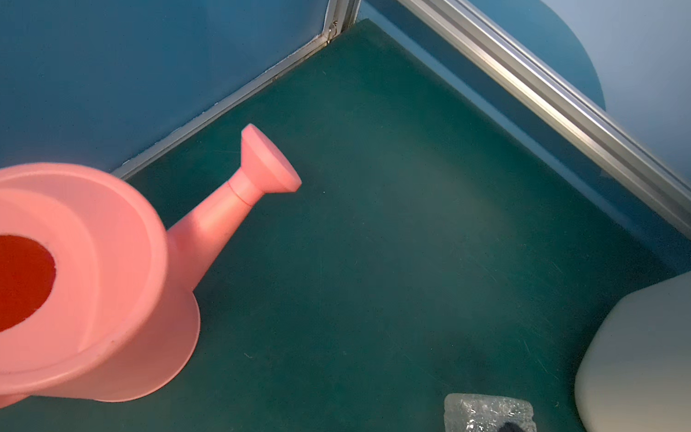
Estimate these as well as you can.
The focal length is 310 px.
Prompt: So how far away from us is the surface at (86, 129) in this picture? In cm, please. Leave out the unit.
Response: 25.8

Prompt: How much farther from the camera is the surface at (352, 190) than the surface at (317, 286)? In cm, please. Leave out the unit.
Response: 5.8

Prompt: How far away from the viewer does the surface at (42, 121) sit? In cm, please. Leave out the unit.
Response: 22.8

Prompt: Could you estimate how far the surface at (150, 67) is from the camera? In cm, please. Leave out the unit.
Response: 28.2

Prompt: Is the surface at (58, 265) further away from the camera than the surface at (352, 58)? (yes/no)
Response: no

